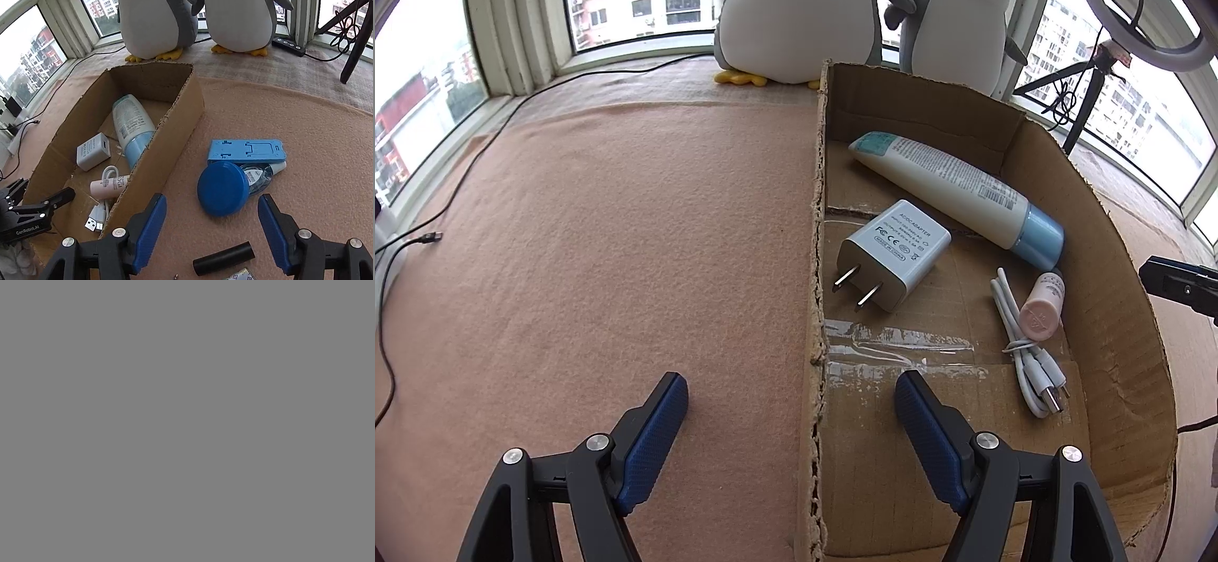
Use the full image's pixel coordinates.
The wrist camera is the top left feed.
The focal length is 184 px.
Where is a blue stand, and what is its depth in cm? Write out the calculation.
Pixel: (246, 150)
Edge pixels: (208, 152), (285, 152)
Size in the image = 285 - 208 = 77 px
True size ≈ 7.7 cm
Depth = focal length · true size / size in the image = 184 · 7.7 / 77 = 18.4 cm
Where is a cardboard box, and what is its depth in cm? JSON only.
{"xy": [163, 144], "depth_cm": 15.5}
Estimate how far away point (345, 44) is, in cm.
25.5
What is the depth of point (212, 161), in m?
0.17
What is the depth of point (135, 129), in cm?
18.6
